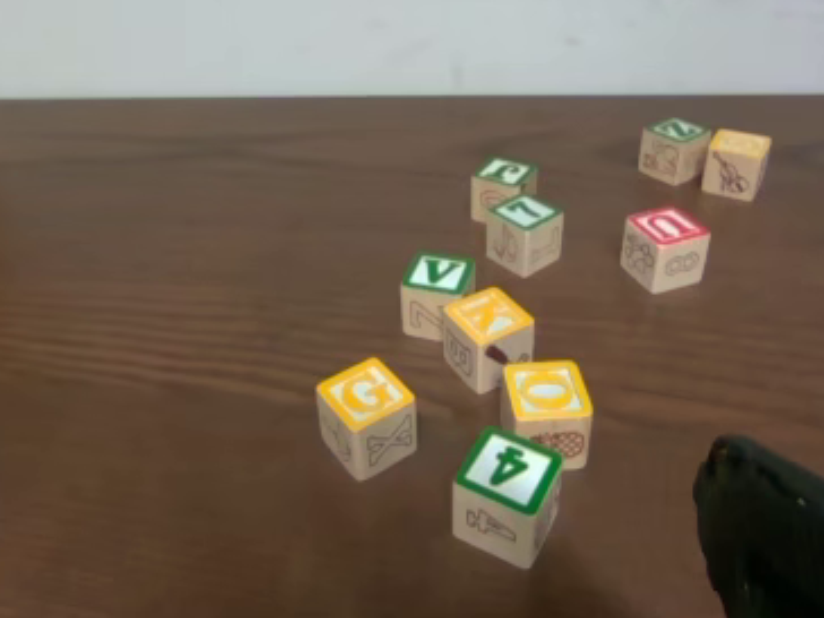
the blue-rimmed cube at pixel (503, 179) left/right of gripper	right
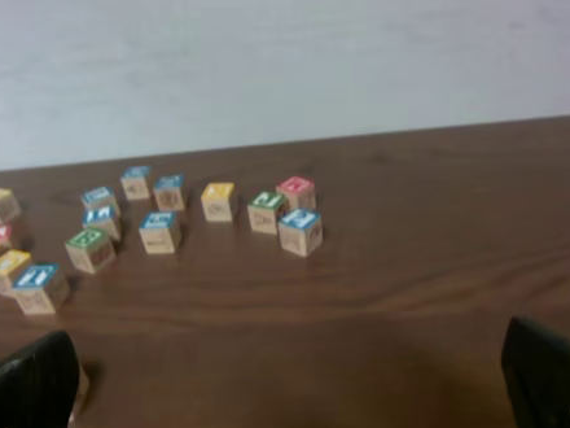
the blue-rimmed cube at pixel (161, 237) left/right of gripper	left
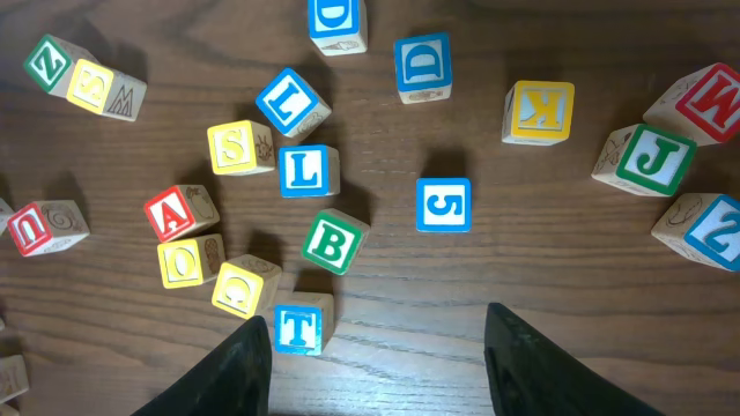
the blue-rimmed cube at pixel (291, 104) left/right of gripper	left
